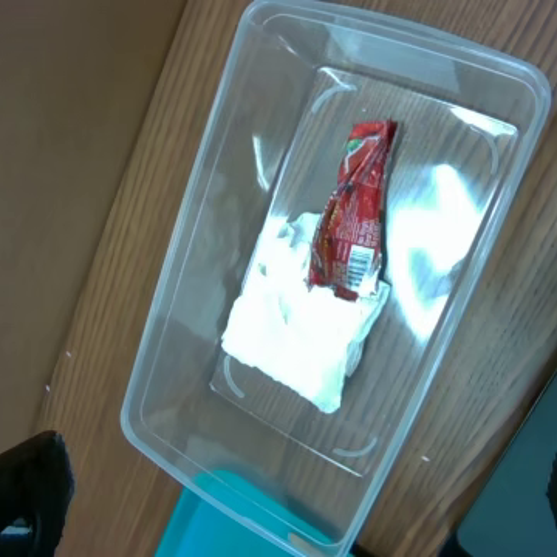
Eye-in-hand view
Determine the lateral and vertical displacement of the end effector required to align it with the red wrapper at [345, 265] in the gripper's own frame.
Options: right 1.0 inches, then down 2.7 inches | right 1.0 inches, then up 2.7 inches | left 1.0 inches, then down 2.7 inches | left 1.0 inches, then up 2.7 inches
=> right 1.0 inches, then down 2.7 inches
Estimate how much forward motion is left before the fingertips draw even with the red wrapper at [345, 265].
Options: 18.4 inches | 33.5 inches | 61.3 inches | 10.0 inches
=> 10.0 inches
